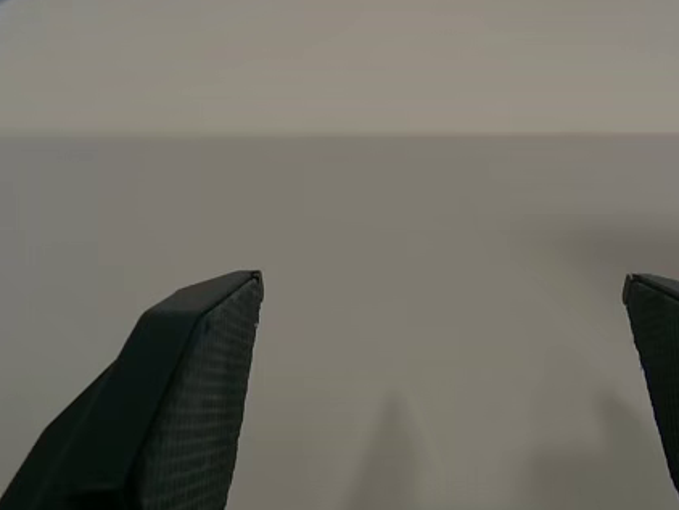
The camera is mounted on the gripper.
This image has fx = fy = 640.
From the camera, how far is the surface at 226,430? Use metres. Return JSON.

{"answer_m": 0.08}

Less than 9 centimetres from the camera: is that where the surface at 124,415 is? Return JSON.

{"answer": true}

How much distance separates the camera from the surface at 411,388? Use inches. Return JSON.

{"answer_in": 7}

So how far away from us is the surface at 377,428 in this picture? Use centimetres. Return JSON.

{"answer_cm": 16}

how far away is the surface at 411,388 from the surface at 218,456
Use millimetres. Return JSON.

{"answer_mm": 92}

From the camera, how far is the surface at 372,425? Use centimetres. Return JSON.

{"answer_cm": 16}

